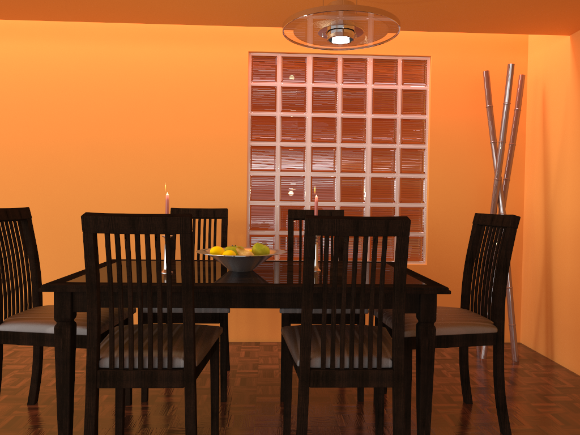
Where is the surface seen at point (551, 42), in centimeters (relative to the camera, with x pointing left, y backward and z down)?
(-144, -276, -96)

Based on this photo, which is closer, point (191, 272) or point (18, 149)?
point (191, 272)

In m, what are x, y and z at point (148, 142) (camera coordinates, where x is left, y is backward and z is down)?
(0.83, -2.93, -0.44)

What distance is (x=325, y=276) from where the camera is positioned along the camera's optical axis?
1.36m

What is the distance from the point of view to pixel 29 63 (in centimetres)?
289

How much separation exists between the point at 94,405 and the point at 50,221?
1.86 m

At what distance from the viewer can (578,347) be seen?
98.0 inches

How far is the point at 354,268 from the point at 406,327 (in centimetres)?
52

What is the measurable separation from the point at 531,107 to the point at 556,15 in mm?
741

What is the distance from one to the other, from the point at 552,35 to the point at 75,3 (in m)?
2.46

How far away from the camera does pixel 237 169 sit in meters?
2.96

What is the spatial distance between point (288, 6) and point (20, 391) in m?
2.06

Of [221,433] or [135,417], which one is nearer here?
[221,433]

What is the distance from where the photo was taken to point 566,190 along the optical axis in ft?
8.55

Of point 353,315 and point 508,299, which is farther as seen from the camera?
point 508,299

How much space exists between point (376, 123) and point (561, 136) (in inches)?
38.8

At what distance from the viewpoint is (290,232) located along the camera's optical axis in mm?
2470

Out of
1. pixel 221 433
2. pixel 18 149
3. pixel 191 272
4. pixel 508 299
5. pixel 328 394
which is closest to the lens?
pixel 191 272

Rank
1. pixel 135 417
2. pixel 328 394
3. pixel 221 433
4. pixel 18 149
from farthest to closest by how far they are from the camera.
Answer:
pixel 18 149
pixel 328 394
pixel 135 417
pixel 221 433

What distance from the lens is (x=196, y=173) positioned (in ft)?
9.68

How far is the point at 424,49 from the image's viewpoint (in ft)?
9.79

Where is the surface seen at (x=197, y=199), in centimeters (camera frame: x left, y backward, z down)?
(54, -295, -11)

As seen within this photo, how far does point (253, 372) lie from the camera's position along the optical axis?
245 centimetres
